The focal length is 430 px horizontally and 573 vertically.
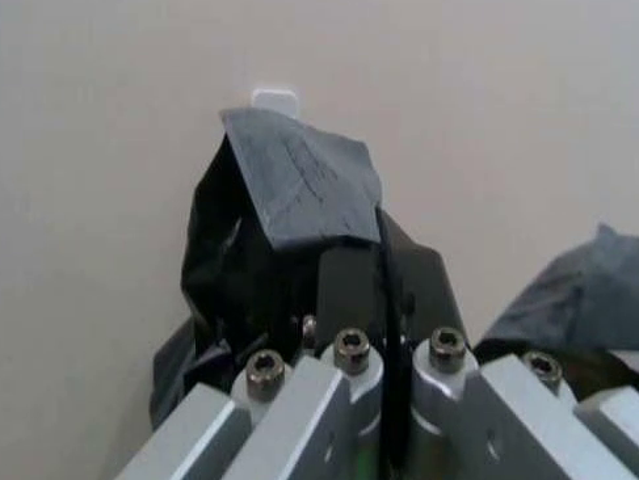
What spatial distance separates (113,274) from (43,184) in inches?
2.92

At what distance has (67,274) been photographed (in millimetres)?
347

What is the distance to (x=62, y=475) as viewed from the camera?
0.341 meters

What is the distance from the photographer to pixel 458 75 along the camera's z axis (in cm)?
53.1

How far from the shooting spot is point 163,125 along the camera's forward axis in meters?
0.381

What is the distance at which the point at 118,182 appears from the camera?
0.365m

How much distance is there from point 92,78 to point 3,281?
0.138 metres

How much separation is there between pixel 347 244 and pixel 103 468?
32.5 cm

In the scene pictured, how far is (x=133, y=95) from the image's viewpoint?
0.370 m

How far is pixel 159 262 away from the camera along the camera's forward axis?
378 mm

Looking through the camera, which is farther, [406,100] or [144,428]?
[406,100]

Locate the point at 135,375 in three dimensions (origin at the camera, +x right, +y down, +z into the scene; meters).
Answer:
(-0.156, 0.087, 0.366)

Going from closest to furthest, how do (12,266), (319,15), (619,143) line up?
(12,266) < (319,15) < (619,143)

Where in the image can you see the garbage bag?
[302,176]

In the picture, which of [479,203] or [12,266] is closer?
[12,266]

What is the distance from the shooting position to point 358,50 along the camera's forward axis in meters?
0.471

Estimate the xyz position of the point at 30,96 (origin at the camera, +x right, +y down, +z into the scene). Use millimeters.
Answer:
(-226, -85, 338)

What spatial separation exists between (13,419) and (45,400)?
0.070 feet
